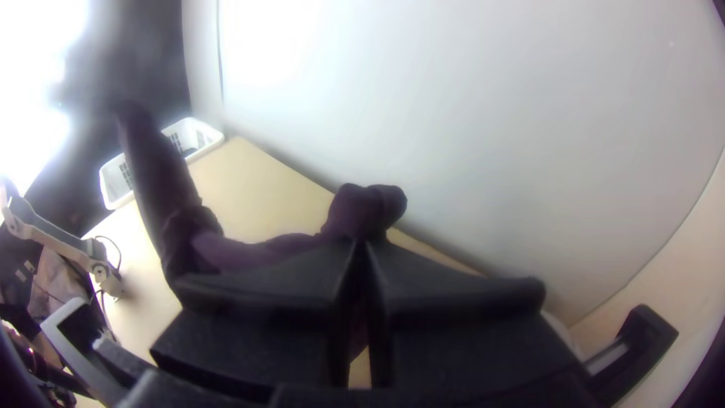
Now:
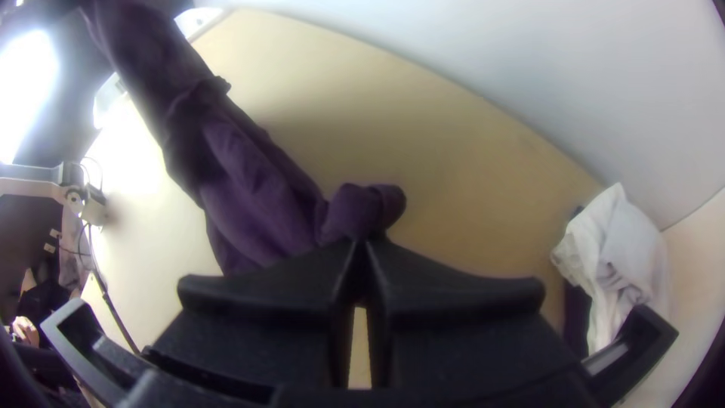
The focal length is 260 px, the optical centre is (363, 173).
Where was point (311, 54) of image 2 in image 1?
[296, 200]
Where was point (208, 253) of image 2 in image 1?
hidden
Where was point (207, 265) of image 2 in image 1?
hidden
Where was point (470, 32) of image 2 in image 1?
[415, 189]
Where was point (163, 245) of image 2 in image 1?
hidden
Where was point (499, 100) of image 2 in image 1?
[437, 237]
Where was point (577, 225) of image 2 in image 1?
hidden
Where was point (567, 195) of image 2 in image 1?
hidden
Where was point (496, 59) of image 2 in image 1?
[434, 208]
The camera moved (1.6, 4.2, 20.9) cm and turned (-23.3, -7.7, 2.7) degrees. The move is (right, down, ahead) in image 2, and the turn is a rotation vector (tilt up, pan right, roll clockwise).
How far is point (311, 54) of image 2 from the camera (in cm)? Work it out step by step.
Same point in image 1: (296, 200)
Lens distortion: too large to triangulate
Depth ≈ 50.8 cm
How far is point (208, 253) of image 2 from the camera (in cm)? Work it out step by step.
Same point in image 1: hidden, so can't triangulate
Depth ≈ 32.0 cm
